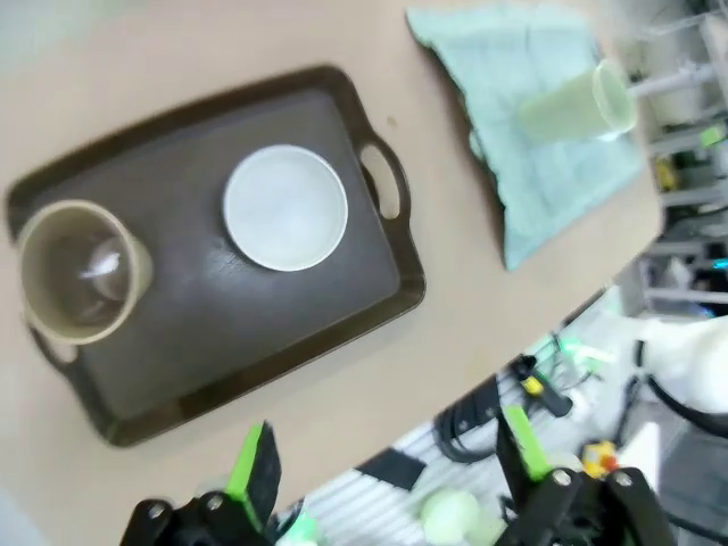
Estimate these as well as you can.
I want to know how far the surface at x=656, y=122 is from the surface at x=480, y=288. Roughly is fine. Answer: 101 inches.
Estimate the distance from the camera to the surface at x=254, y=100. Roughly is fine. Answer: 15 inches.
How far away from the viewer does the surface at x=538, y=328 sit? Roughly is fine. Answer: 23 inches.
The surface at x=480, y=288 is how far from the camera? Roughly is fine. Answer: 21 inches.
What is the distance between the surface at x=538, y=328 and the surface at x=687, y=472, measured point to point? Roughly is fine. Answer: 129 inches.
